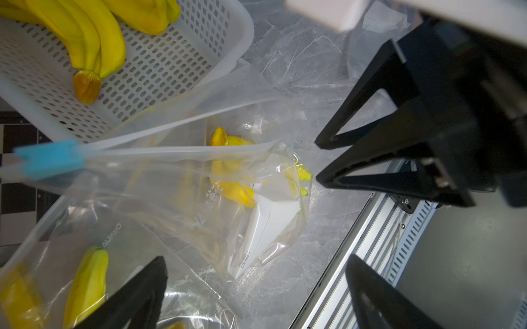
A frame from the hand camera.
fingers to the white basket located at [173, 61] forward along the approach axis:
296 mm
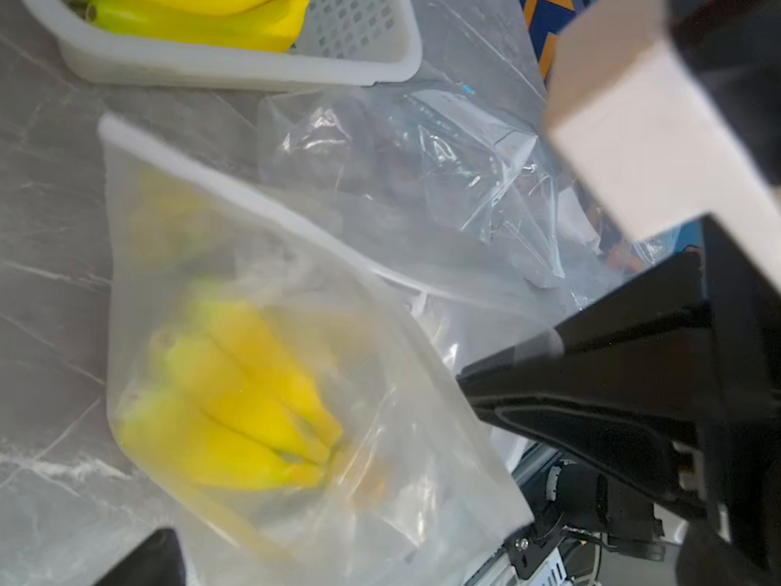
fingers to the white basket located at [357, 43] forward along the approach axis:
413 mm
